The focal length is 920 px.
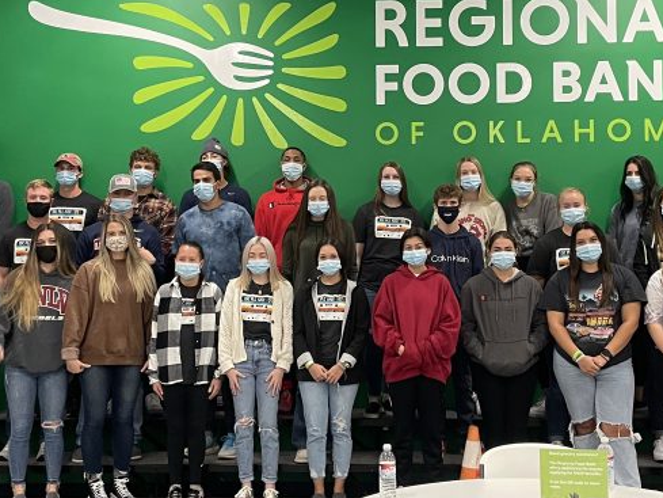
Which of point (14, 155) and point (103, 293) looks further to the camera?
point (14, 155)

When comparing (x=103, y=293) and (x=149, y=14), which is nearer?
(x=103, y=293)

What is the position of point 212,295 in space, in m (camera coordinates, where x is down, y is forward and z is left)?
(0.27, 5.50, 0.71)

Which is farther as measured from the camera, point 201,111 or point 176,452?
point 201,111

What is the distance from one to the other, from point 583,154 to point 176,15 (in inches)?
124

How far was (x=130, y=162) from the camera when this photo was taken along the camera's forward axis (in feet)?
21.6

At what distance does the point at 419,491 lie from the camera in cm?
332

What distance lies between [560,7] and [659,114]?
1052mm

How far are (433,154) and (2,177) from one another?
3.16m

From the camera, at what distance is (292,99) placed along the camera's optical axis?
22.0ft

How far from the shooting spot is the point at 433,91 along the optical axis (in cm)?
664

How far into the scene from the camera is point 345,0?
6.69 m

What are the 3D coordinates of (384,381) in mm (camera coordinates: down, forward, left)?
(883, 6153, -356)

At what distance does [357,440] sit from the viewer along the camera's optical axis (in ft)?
20.5

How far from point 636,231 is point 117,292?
3403 mm

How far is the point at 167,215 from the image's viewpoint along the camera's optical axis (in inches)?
254

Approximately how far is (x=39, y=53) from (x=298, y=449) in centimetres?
347

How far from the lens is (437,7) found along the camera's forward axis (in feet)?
21.7

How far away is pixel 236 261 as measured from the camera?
599 centimetres

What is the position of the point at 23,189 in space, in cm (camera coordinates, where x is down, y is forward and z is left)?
(-44, 679, 225)

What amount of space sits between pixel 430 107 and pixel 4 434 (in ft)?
12.5
